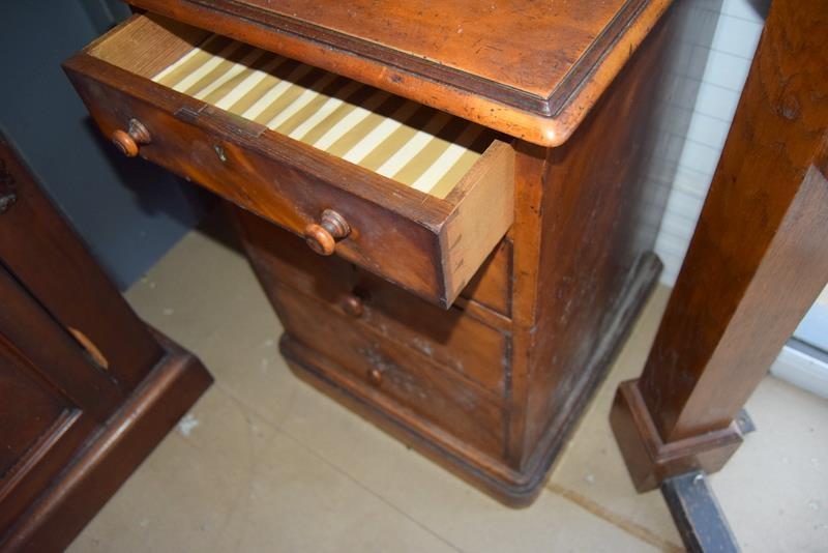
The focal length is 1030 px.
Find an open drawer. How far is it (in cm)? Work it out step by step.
Pixel: (306, 149)
Opposite edges: (77, 56), (502, 233)
Span in pixels = √((502 - 77)² + (233 - 56)²) = 460 px
Real span ≈ 37.0 cm
Distance from the camera = focal length · real span / span in pixels = 1030 · 37.0 / 460 = 82.8 cm
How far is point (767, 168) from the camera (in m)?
0.797
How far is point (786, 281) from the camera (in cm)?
87.2
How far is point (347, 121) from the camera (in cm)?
87.7
